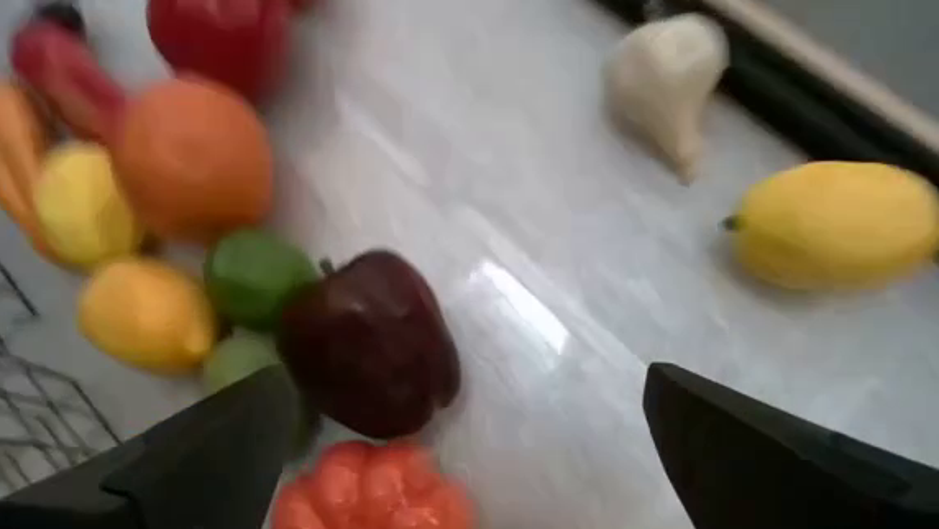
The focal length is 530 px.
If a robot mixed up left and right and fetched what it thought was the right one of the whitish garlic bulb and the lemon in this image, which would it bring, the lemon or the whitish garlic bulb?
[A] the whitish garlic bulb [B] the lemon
A
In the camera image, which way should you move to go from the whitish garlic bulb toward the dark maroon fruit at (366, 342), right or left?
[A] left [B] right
A
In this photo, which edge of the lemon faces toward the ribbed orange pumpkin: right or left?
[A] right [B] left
B
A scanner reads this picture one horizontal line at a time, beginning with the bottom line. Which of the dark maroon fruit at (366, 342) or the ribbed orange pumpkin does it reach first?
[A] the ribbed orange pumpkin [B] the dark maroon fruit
A
